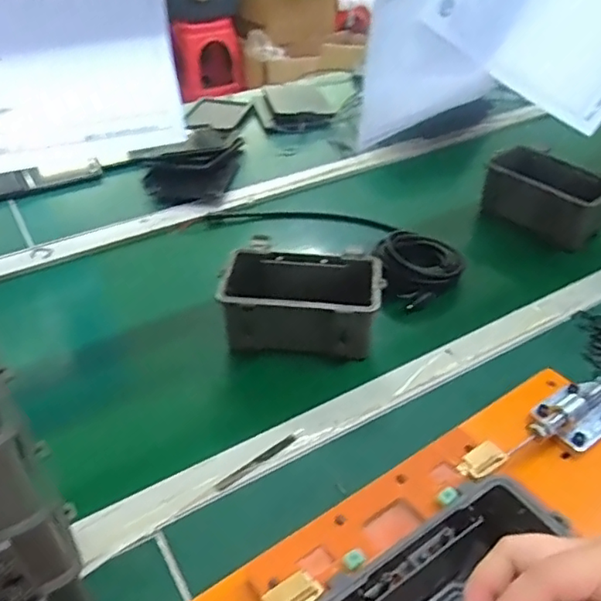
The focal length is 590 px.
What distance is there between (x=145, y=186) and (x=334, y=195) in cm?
31.6

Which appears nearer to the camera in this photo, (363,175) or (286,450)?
(286,450)

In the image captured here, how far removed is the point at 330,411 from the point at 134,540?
21.8 centimetres

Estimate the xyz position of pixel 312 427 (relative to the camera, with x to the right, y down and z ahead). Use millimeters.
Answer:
(12, 127, 589)

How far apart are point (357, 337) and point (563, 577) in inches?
14.71

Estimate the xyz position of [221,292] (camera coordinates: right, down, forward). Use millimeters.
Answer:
(-85, -8, 635)

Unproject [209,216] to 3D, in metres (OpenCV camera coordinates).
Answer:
(-0.134, -0.123, 0.860)

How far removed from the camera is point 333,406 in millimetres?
596

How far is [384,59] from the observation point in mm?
390

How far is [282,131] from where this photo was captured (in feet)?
3.592

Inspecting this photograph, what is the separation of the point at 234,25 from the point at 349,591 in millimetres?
2632

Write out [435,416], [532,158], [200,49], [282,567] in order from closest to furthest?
1. [282,567]
2. [435,416]
3. [532,158]
4. [200,49]

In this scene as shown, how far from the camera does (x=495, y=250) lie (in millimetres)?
1007

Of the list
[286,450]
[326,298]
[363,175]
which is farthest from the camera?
[363,175]

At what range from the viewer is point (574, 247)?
2.859ft

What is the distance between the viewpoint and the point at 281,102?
3.945ft

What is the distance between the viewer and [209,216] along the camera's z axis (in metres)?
0.860

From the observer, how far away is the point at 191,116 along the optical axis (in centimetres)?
115.4

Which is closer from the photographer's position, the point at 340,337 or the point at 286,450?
the point at 286,450

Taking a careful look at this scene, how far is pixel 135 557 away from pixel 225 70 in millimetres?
2567

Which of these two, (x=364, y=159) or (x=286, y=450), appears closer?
(x=286, y=450)

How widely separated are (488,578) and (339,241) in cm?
62.4

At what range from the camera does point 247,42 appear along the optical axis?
8.563ft
